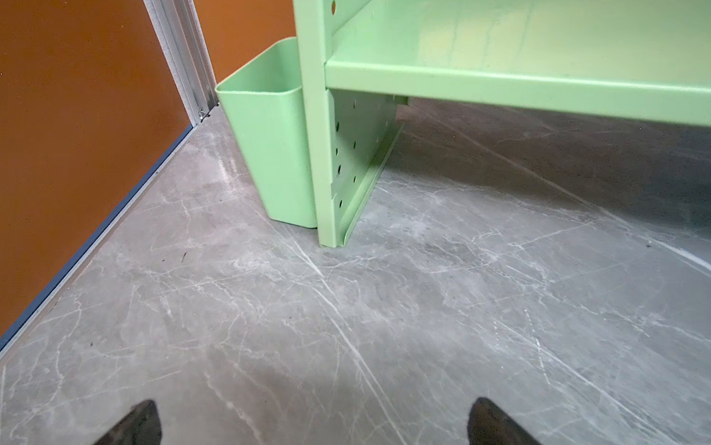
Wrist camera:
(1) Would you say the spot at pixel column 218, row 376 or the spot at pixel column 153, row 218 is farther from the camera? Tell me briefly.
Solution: The spot at pixel column 153, row 218 is more distant.
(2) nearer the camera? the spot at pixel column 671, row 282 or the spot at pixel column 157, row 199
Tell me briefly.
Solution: It's the spot at pixel column 671, row 282.
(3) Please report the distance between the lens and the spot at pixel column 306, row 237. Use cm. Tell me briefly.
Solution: 24.2 cm, roughly.
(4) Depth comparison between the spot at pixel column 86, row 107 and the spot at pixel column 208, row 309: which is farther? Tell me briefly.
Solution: Farther: the spot at pixel column 86, row 107
